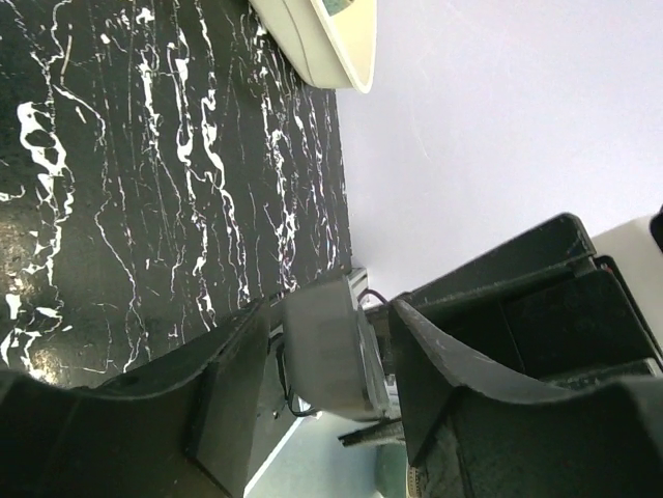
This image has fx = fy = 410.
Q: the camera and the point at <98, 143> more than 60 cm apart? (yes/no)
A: no
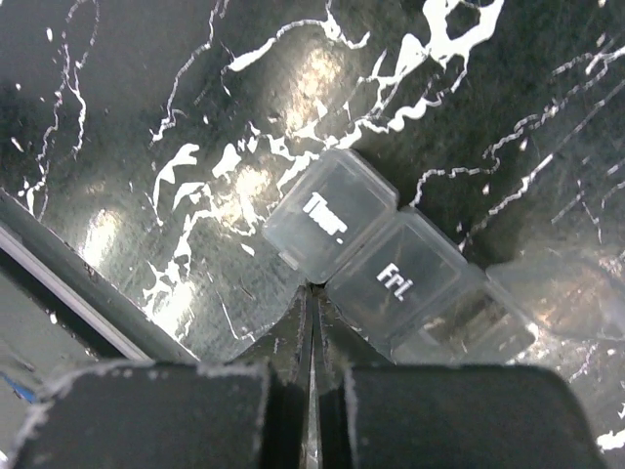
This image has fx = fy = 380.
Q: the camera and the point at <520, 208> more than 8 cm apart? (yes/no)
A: yes
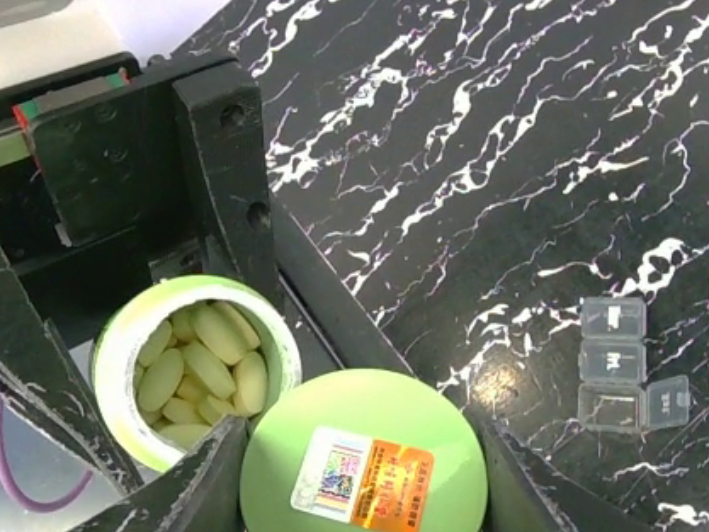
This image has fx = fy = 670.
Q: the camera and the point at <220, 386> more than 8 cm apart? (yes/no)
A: yes
